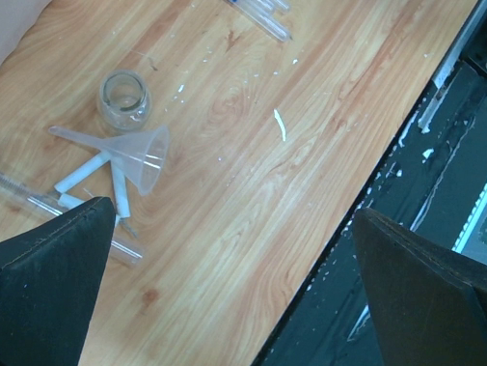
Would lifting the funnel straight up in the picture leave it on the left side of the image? yes
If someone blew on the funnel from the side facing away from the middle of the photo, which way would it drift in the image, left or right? right
